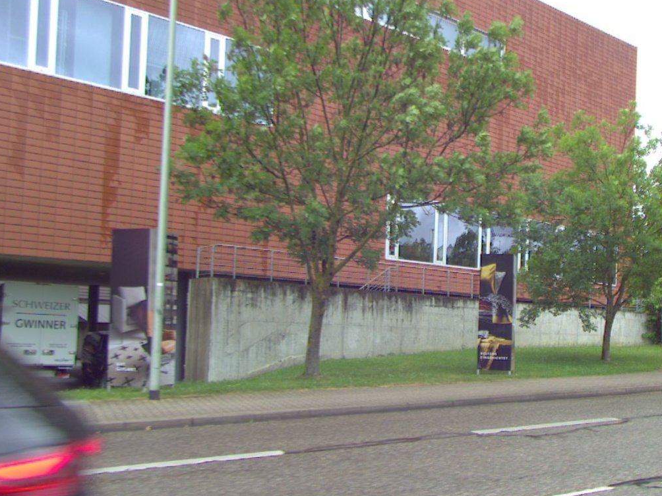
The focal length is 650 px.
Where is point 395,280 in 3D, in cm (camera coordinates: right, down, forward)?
(238, 114, 2374)

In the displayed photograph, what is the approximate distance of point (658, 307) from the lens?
3093cm

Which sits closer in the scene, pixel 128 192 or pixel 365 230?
pixel 365 230

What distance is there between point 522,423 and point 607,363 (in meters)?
9.89

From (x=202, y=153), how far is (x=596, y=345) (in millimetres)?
18132

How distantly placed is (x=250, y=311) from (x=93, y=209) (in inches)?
213

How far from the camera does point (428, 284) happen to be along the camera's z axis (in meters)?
26.6

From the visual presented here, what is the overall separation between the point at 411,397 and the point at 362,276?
12985 mm

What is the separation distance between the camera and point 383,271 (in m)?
25.0

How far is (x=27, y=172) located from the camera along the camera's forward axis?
763 inches

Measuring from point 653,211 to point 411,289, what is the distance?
31.2ft

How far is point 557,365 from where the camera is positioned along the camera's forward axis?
17.4m

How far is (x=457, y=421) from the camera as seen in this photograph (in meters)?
9.80

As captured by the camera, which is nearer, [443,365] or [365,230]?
[365,230]

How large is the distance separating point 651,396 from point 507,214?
479 centimetres

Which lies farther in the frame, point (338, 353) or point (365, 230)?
point (338, 353)

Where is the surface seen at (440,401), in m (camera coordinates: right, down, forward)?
(2.14, 2.87, 12.33)

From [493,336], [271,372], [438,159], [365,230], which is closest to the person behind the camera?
[271,372]

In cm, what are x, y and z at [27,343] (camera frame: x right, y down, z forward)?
(-87, 27, 195)

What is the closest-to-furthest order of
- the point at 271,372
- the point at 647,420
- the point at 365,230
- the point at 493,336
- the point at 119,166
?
the point at 271,372, the point at 647,420, the point at 365,230, the point at 493,336, the point at 119,166

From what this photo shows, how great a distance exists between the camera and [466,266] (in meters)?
27.7

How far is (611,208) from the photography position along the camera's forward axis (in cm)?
1740

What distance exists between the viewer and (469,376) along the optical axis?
15355mm
